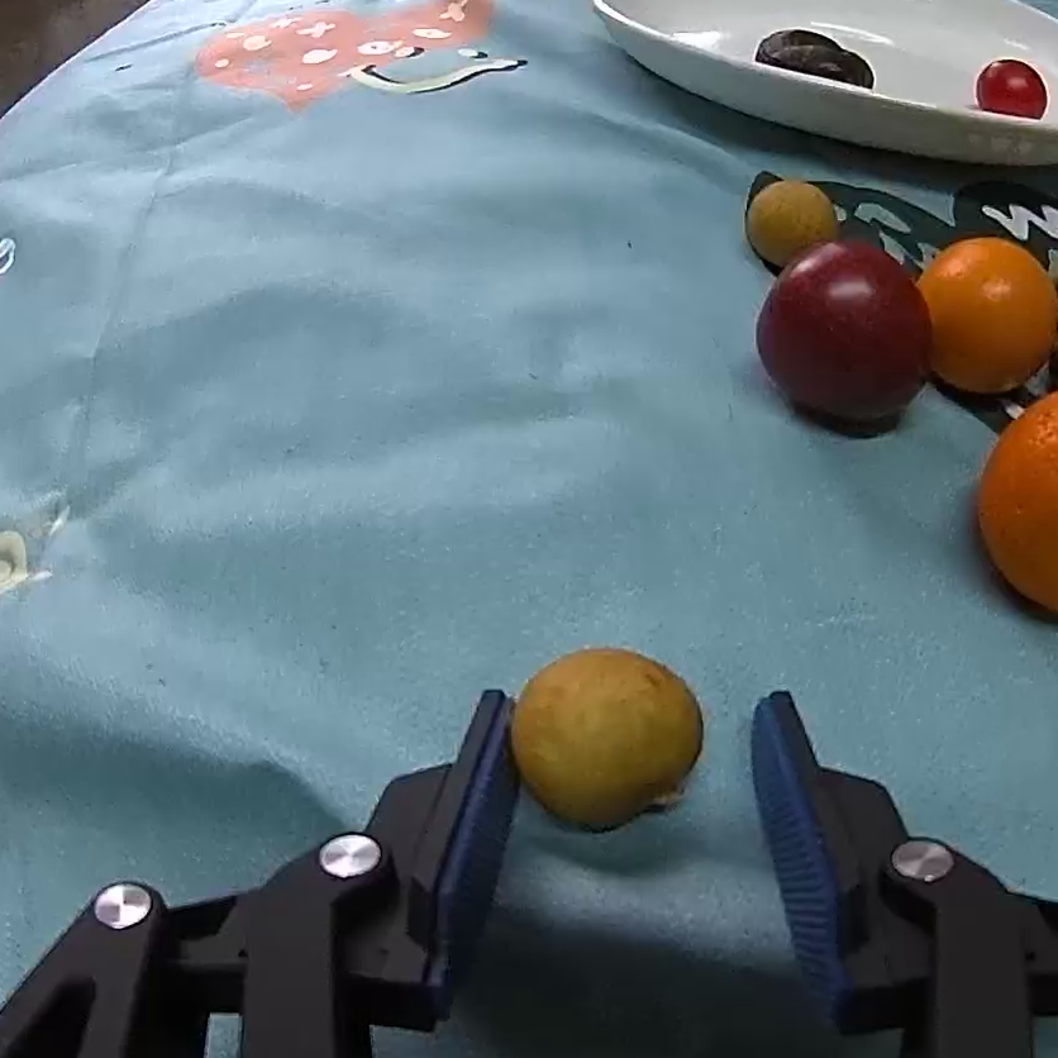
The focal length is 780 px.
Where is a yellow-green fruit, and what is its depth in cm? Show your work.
Position in the image: (608, 730)
Endpoints: (520, 771), (693, 696)
Apparent span = sqrt((693 - 520)^2 + (771 - 696)^2) = 189 px
True span ≈ 2.8 cm
Distance = focal length * true span / apparent span = 780 * 2.8 / 189 = 11.6 cm
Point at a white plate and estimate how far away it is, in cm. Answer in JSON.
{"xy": [692, 10], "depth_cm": 33.0}
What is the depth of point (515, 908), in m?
0.105
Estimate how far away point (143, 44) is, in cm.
34.5
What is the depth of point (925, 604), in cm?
14.3
